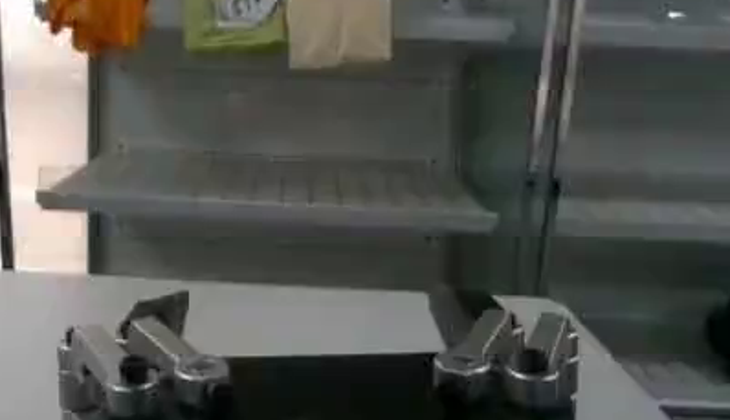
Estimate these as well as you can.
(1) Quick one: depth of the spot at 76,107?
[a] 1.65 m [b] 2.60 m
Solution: a
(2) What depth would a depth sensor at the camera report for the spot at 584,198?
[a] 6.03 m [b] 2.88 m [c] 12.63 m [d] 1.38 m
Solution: d
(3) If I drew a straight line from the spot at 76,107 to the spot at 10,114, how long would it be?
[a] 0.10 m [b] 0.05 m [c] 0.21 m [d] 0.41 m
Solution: c
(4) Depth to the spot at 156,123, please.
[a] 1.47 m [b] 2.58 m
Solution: a
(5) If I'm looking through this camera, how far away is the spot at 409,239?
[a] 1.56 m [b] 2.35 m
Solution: a
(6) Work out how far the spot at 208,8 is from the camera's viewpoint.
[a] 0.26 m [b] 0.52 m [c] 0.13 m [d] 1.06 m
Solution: d
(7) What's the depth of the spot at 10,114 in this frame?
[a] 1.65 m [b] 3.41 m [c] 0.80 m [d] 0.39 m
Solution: a
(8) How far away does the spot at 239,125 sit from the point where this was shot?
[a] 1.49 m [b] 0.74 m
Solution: a
